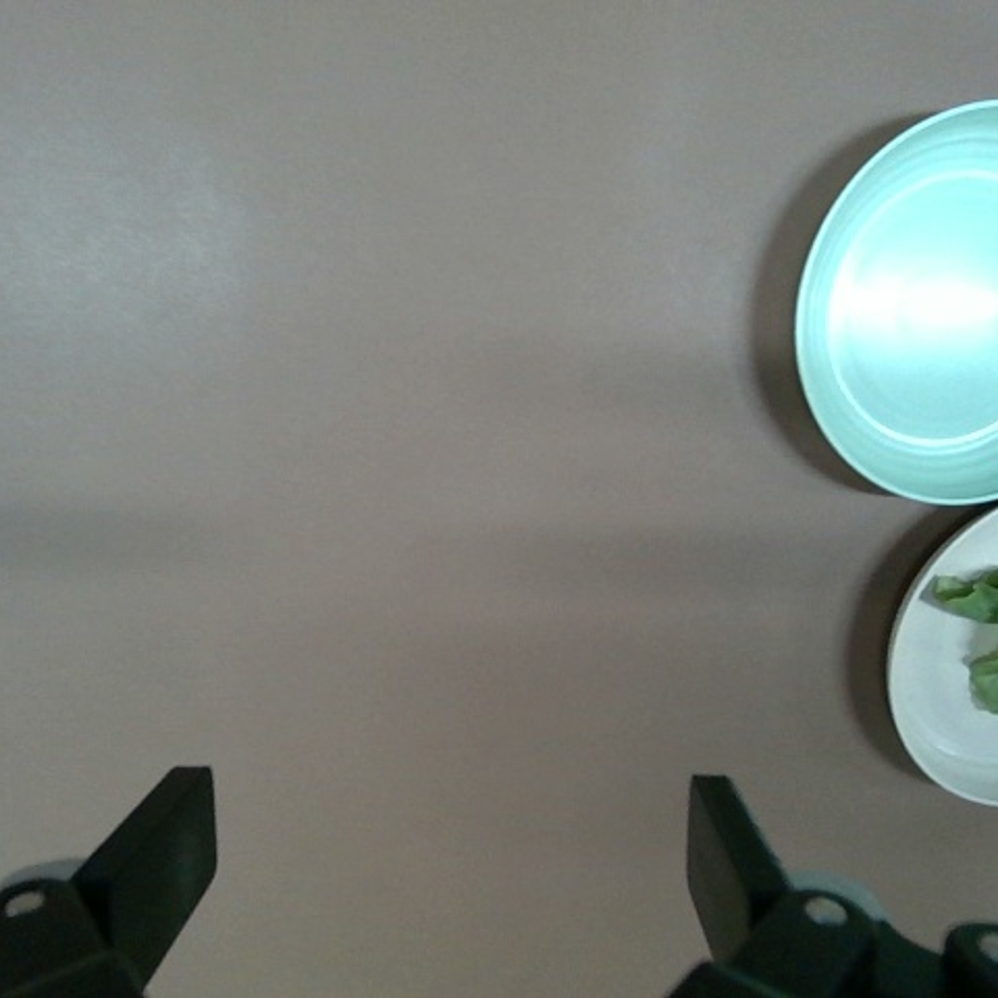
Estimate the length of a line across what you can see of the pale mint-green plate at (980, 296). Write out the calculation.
True span ≈ 19.8 cm
Edge pixels: (979, 102), (979, 500)
Span in the image = 500 - 102 = 398 px
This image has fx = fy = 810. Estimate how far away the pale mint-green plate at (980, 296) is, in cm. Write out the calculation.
Distance = focal length × true span / span in the image = 810 × 19.8 / 398 = 40.3 cm
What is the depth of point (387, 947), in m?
0.487
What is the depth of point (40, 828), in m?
0.444
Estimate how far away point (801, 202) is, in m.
0.406
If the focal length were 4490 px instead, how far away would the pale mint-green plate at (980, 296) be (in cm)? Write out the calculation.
Distance = focal length × true span / span in the image = 4490 × 19.8 / 398 = 223.4 cm
